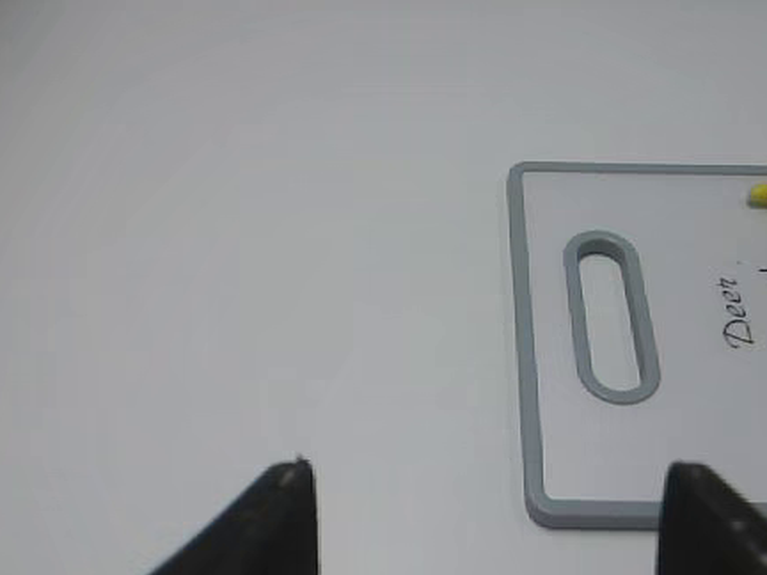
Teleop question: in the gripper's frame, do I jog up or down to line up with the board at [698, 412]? Move the gripper down.
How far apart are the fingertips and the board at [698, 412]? The board at [698, 412] is 12.0 inches away.
